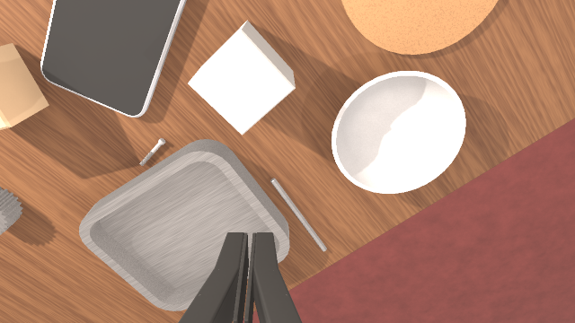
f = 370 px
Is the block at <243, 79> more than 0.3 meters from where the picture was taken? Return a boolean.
False

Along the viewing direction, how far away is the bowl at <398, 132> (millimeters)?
Somewhere near 261 millimeters.

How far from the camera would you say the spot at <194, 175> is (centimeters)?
27.5 centimeters, roughly.

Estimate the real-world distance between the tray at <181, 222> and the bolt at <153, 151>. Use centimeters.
Around 6.5 centimeters, point to point.

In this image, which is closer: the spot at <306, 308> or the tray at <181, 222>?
It looks like the tray at <181, 222> is nearer.

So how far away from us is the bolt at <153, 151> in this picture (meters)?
Close to 0.264 meters.

